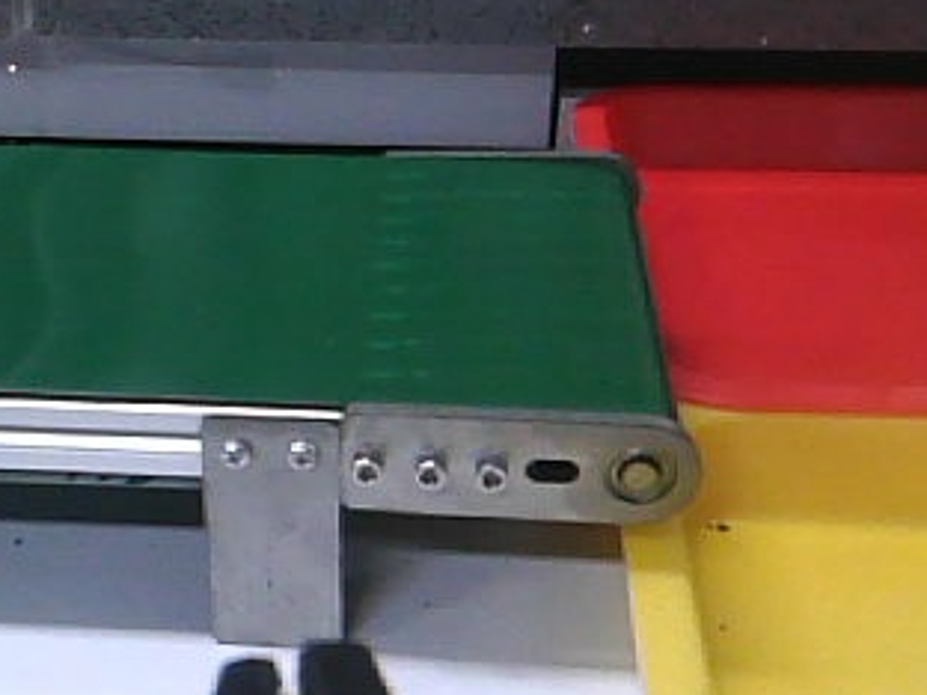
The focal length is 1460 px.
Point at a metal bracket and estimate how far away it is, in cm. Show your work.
Position in the image: (274, 506)
Edges: (210, 530), (340, 528)
Span in the image = √((340 - 210)² + (530 - 528)²) = 130 px
True span ≈ 3.2 cm
Depth = focal length · true span / span in the image = 1460 · 3.2 / 130 = 35.9 cm
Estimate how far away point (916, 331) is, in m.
0.497
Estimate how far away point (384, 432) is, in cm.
33.6
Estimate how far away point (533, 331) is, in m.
0.366
